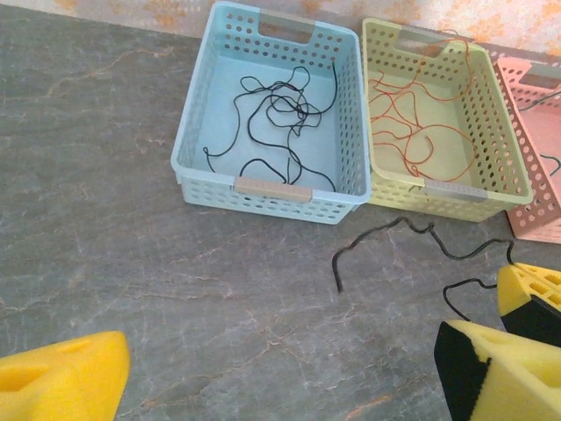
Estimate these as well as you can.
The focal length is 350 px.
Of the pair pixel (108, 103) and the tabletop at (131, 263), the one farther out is pixel (108, 103).
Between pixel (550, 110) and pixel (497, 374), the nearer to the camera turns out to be pixel (497, 374).
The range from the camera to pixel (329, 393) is 34.5 cm.
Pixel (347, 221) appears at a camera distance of 44.4 cm.
